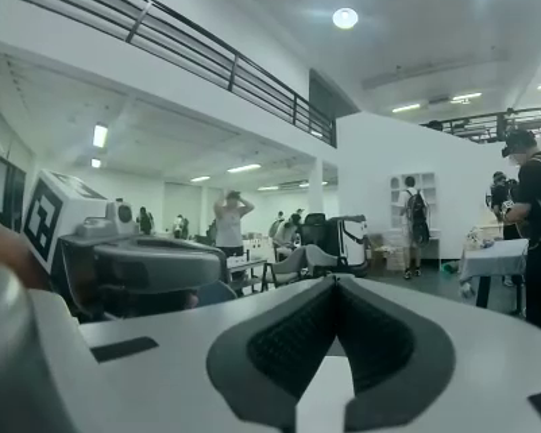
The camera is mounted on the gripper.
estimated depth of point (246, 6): 344 centimeters
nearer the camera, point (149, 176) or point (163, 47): point (163, 47)
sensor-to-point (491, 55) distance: 288 centimeters
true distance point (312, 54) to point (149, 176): 716 centimeters
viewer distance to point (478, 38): 263 centimeters
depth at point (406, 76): 541 centimeters
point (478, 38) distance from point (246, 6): 740 centimeters
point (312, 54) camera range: 512 centimeters
